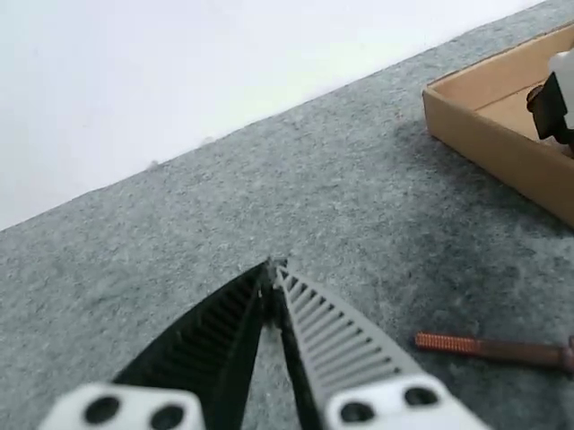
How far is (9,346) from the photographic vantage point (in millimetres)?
292

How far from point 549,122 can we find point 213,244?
0.232 m

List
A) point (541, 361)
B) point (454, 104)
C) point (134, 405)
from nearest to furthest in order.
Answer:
point (134, 405) → point (541, 361) → point (454, 104)

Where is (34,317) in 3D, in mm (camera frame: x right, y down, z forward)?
(-192, 78, 309)

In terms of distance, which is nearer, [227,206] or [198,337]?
[198,337]

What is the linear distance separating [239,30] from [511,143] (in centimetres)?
27.5

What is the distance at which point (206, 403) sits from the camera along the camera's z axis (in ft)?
0.264

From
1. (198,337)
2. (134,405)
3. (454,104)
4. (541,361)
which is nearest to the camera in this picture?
(134,405)

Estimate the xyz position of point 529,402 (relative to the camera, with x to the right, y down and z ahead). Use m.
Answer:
(0.102, 0.079, 0.170)

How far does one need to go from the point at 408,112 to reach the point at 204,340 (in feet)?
1.088

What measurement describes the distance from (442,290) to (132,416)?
0.188 meters

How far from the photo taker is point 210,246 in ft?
1.014

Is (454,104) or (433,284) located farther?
(454,104)

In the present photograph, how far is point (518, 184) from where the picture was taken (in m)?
0.255

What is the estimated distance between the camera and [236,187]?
363mm

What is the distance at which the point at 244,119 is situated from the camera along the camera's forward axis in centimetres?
44.8

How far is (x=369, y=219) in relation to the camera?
0.919ft

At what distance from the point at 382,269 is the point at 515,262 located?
71 millimetres

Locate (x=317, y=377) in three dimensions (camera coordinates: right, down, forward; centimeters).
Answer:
(0.7, 3.5, 8.7)

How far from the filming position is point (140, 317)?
0.898 feet

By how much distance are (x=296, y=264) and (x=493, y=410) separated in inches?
5.34

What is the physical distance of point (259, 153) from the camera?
397 mm

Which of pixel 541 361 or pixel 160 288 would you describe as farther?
pixel 160 288
